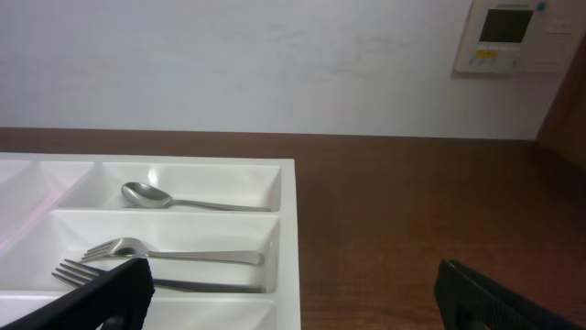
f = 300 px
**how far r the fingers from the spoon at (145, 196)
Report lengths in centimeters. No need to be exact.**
approx. 35 centimeters

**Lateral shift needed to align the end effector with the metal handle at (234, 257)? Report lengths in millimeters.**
left: 61 millimeters

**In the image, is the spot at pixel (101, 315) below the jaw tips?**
yes

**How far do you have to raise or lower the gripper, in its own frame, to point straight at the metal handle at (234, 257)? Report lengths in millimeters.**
down: 154 millimeters

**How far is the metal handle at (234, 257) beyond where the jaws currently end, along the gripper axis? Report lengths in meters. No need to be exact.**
approx. 0.18 meters

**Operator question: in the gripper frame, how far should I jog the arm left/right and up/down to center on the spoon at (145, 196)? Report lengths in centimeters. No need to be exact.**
left: 19 centimeters, down: 13 centimeters

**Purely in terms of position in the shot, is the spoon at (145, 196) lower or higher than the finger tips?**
higher

